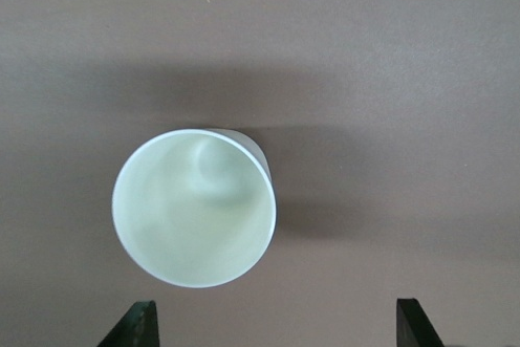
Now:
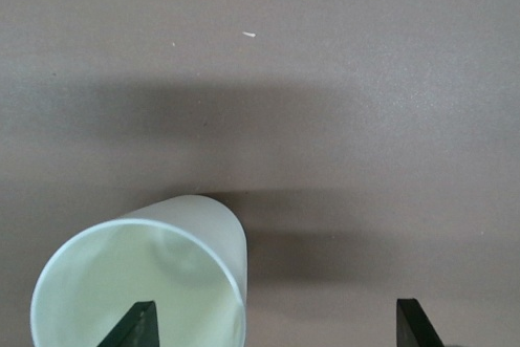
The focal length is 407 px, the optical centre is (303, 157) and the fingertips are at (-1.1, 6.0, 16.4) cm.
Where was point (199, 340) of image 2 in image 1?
[232, 241]
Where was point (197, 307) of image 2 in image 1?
[228, 223]
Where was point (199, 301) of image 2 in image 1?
[230, 218]
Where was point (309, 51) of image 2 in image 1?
[323, 8]
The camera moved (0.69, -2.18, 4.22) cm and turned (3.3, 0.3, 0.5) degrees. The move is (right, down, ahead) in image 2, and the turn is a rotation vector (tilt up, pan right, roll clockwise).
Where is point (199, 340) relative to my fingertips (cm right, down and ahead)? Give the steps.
Match in image 1: (232, 241)
Lens distortion: small
With the camera's turn undone = (232, 241) rotated by (-3.3, -0.3, -0.5) degrees = (230, 266)
Parallax in y = 266 − 340 = -74 px
Pixels from centre = 266 − 157 = 109 px
Depth = (focal length × move down − pixels from centre × move ahead) ÷ parallax = (407 × (-2.18) − 109 × 4.22) ÷ (-74) = (-887.26 − 459.98) ÷ (-74) = -1347.24 ÷ (-74) = 18.2 cm
Right of the camera = (x − centre x) × depth ÷ focal length = (199 − 303) × 18.2 ÷ 407 = -4.7 cm
Down from the camera = (y − centre y) × depth ÷ focal length = (340 − 157) × 18.2 ÷ 407 = 8.2 cm
From the fingertips = (right, down, depth) − fingertips = (-4.7, 8.2, 18.2) − (-1.1, 6.0, 16.4) = (-3.6, 2.2, 1.8) cm
Between the fingers? no
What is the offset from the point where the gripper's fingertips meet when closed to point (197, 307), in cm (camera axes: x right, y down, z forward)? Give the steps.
Match in image 1: (228, 223)
Lens distortion: small
With the camera's turn undone = (228, 223) rotated by (-3.3, -0.3, -0.5) degrees = (226, 248)
Parallax in y = 248 − 307 = -59 px
Pixels from centre = 248 − 157 = 91 px
Depth = (focal length × move down − pixels from centre × move ahead) ÷ parallax = (407 × (-2.18) − 91 × 4.22) ÷ (-59) = (-887.26 − 384.02) ÷ (-59) = -1271.28 ÷ (-59) = 21.5 cm
Right of the camera = (x − centre x) × depth ÷ focal length = (197 − 303) × 21.5 ÷ 407 = -5.6 cm
Down from the camera = (y − centre y) × depth ÷ focal length = (307 − 157) × 21.5 ÷ 407 = 7.9 cm
From the fingertips = (right, down, depth) − fingertips = (-5.6, 7.9, 21.5) − (-1.1, 6.0, 16.4) = (-4.5, 1.9, 5.1) cm
Between the fingers? no
